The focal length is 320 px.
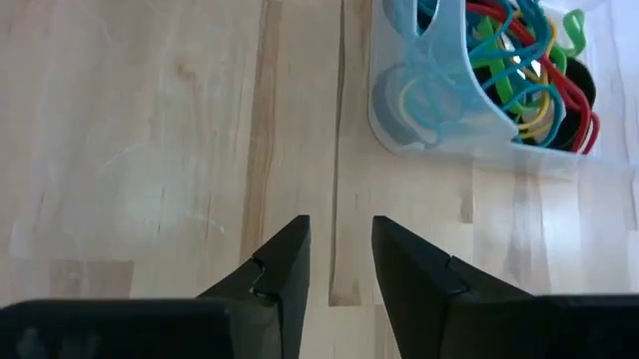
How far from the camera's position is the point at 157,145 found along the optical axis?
0.144 meters

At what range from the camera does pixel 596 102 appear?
0.236m

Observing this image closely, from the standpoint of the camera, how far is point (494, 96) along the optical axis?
0.162 m

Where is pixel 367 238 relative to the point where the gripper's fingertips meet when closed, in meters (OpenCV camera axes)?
(0.015, 0.013, 0.059)

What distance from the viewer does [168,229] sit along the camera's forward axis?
14.1cm

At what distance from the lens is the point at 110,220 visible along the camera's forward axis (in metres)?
0.135

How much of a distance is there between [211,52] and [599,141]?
26.7 cm

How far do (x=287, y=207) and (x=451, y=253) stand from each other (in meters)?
0.098

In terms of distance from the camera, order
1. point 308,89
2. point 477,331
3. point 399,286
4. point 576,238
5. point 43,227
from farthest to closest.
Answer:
1. point 576,238
2. point 308,89
3. point 43,227
4. point 399,286
5. point 477,331

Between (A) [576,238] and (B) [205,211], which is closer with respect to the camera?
(B) [205,211]

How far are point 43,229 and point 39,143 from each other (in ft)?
0.115

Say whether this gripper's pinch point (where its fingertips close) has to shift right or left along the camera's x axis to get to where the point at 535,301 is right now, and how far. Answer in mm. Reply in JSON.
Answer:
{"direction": "right", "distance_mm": 18}

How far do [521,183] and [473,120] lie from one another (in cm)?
12.3

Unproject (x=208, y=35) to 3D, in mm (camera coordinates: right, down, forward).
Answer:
(-53, -69, 157)

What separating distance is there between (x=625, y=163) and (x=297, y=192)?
0.816 ft

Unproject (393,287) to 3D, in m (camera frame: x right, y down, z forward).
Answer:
(0.021, 0.030, 0.088)

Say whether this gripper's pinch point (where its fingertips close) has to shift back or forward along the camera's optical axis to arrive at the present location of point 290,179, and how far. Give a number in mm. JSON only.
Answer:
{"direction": "forward", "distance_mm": 51}

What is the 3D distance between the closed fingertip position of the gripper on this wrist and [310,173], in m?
0.060

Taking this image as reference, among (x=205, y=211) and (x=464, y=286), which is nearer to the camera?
(x=464, y=286)

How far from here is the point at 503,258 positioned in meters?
0.192

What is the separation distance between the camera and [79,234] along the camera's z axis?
0.131 metres

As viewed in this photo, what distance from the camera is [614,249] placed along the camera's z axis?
0.727ft

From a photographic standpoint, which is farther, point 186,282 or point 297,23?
point 297,23

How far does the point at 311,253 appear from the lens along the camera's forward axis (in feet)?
0.520

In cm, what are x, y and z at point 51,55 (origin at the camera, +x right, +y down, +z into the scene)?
(-11.3, -5.2, 13.6)

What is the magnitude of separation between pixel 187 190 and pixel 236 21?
8.8 centimetres

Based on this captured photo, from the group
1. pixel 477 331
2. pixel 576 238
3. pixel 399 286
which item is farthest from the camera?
pixel 576 238
